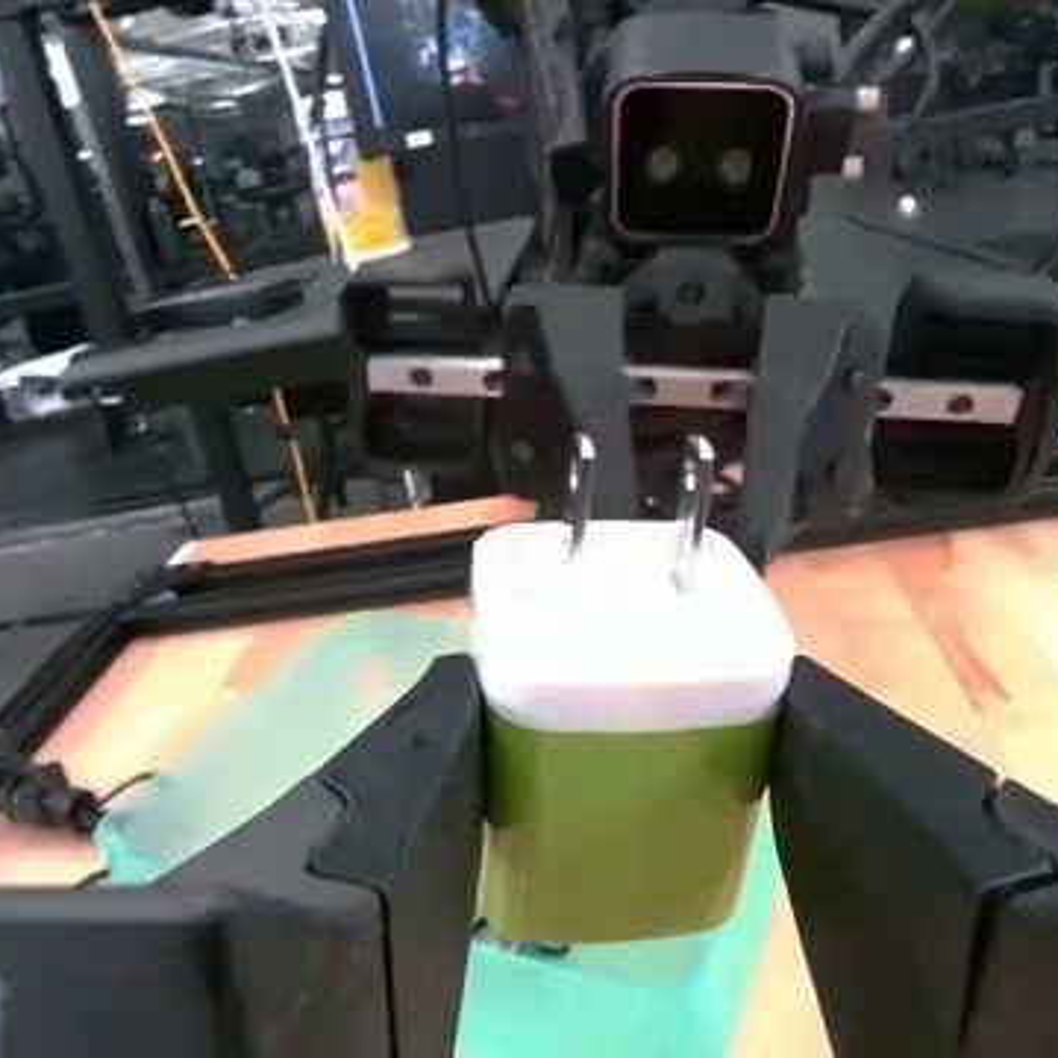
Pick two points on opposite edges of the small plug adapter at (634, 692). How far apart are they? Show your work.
Physical size ≈ 4.7 cm
Opposite edges: (628, 521), (643, 938)
Apparent size = √((643 − 628)² + (938 − 521)²) = 417 px
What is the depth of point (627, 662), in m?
0.091
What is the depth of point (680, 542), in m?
0.111
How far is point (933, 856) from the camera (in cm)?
6.6
